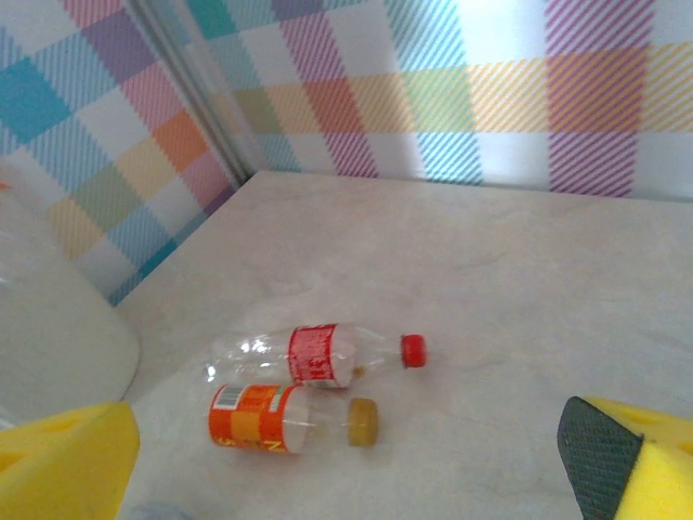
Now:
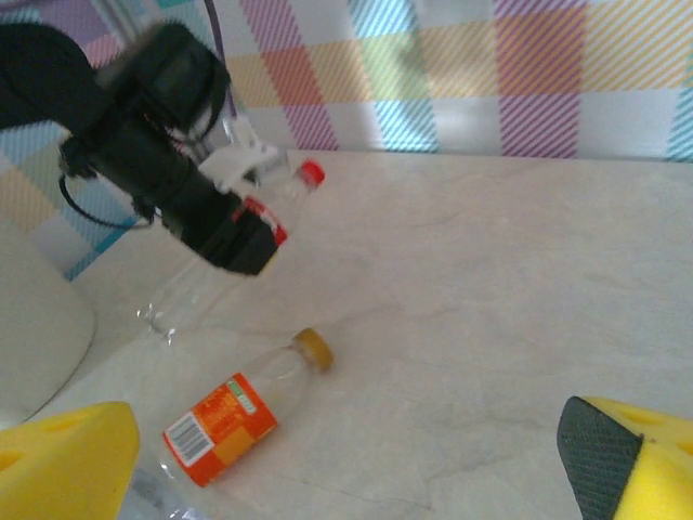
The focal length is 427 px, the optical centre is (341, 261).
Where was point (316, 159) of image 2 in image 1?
[356, 187]
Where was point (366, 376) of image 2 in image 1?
[409, 429]
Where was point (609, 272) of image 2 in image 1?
[669, 330]
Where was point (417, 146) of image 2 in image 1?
[460, 177]
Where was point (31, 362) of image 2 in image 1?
[82, 393]
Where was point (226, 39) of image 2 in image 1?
[268, 68]
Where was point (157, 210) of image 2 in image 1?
moved
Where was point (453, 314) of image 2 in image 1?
[499, 367]
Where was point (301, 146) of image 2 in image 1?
[340, 172]
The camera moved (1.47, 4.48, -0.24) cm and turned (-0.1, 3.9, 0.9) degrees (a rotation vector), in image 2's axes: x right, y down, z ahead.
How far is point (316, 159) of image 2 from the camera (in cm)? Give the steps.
Match in image 1: (356, 187)
Lens distortion: small
Corrected for the turn = (356, 187) rotated by (0.1, -3.9, -0.9) degrees = (326, 186)
Shift in y = 186 - 159 = 27 px
Pixels from centre = 186 - 261 = -75 px
Depth = (focal length · move down - pixels from centre · move ahead) / shift = (427 · 4.48 - (-75) · (-0.24)) / 27 = (1912.96 - 18) / 27 = 1894.96 / 27 = 70.2 cm
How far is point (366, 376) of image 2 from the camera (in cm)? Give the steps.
Match in image 1: (409, 429)
Lens distortion: small
Corrected for the turn = (409, 429) rotated by (0.1, -3.9, -0.9) degrees = (382, 426)
Shift in y = 426 - 376 = 50 px
Pixels from centre = 426 - 261 = 165 px
Depth = (focal length · move down - pixels from centre · move ahead) / shift = (427 · 4.48 - 165 · (-0.24)) / 50 = (1912.96 - (-39.6)) / 50 = 1952.56 / 50 = 39.1 cm
